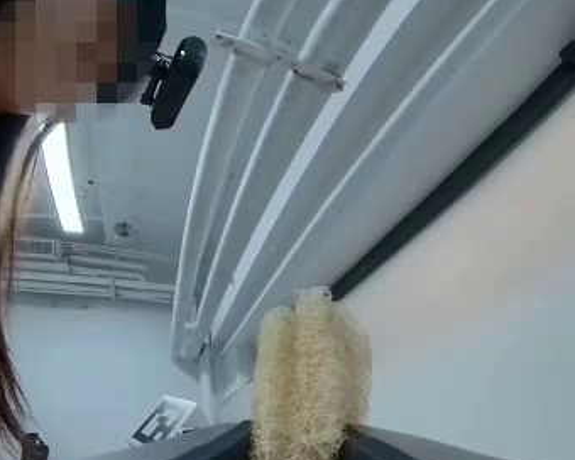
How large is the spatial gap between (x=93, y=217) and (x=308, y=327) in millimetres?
2794

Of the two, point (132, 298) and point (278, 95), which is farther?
point (132, 298)

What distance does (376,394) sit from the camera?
99.8cm

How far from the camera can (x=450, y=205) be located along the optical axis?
0.937m

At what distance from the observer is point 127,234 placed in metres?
2.365

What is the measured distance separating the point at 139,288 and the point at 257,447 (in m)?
2.918

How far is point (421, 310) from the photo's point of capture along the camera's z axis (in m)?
0.935

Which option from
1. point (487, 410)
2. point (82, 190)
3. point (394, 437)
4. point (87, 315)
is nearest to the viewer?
point (394, 437)

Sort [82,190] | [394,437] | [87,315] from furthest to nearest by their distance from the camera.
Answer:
[87,315]
[82,190]
[394,437]

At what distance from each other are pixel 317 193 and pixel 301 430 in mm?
1076

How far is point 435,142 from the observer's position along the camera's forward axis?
2.699ft

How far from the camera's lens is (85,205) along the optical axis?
2.065m

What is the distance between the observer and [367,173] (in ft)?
3.030

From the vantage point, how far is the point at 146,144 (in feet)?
6.022

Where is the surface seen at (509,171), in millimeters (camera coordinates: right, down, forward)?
(763, -248, 743)

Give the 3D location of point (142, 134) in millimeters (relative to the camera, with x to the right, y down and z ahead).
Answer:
(-1045, -744, 1775)

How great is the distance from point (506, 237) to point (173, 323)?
2153 millimetres

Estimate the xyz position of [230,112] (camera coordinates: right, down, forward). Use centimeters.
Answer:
(-18.4, -39.4, 84.4)

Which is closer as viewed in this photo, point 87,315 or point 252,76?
point 252,76

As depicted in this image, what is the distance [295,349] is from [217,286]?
1.578m

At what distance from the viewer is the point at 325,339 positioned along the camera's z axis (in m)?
0.097

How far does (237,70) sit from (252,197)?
0.510 meters

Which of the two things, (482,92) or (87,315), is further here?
(87,315)
